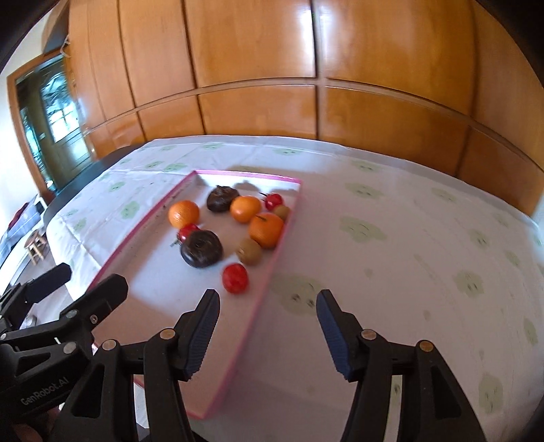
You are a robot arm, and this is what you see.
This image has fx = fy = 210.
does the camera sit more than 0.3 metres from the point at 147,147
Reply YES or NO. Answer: YES
